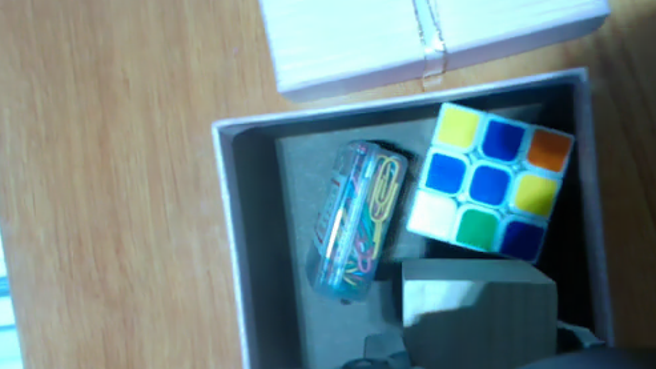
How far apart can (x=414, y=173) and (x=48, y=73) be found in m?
0.199

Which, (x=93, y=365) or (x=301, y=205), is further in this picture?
(x=93, y=365)

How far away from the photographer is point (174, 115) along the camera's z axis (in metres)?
0.321

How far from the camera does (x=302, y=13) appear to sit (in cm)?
27.6

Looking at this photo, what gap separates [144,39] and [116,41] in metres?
0.015

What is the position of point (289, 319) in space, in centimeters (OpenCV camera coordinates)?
(-1.9, 6.7, 29.8)

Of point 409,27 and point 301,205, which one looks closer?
point 409,27

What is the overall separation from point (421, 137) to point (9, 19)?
0.740ft

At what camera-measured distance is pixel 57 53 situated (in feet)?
1.085

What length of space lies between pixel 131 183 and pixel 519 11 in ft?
0.692

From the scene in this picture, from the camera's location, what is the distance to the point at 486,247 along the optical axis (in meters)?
0.241

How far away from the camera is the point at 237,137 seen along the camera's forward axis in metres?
0.258

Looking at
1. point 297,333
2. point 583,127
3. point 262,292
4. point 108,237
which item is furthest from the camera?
point 108,237

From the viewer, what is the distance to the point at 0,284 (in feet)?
1.106

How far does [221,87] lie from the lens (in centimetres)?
31.8

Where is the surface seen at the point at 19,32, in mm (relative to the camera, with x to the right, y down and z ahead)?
(-162, -80, 334)

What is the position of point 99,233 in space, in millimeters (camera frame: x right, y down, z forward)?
(-120, 26, 328)

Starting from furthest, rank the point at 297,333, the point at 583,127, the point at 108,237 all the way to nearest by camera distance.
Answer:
the point at 108,237 → the point at 297,333 → the point at 583,127

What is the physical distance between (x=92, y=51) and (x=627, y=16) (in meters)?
0.270

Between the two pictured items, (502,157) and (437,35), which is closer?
(502,157)

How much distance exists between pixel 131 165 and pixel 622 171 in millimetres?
250

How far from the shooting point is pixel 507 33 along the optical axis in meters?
0.265

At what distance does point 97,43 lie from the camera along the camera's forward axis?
327mm
